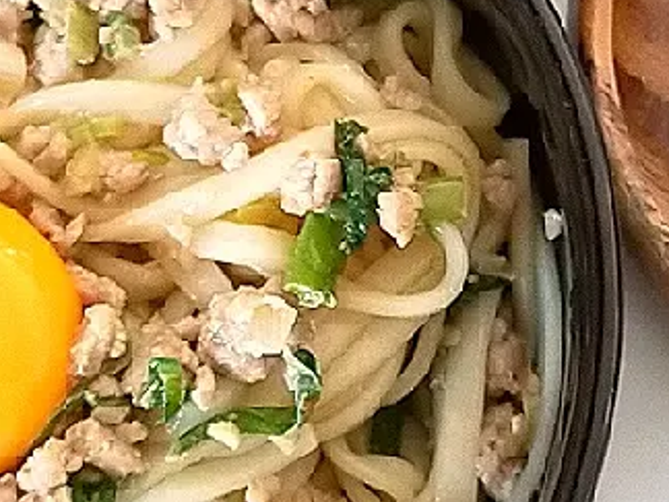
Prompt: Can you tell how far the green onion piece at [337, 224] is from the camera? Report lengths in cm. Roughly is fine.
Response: 41 centimeters.

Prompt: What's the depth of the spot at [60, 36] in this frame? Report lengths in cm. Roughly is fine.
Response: 43 centimeters.

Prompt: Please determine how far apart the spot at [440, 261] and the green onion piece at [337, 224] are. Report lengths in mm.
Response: 22 millimeters.

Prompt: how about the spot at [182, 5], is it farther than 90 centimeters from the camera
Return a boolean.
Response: False

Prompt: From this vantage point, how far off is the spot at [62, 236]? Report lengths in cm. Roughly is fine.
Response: 42 centimeters.

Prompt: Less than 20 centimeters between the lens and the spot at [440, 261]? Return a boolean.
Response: False

